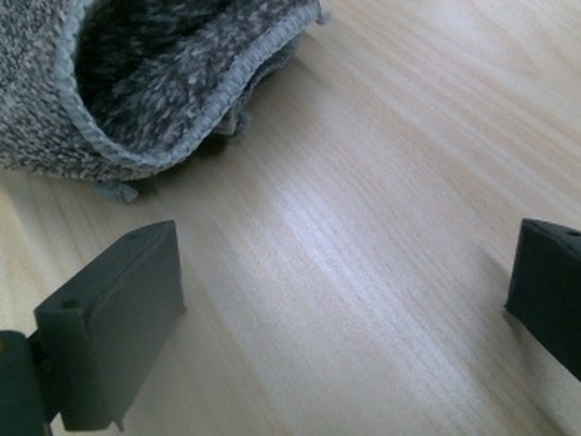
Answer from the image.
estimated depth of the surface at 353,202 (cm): 11.5
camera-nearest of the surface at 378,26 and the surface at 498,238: surface at 498,238
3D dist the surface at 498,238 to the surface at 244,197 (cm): 7.3
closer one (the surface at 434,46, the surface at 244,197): surface at 244,197
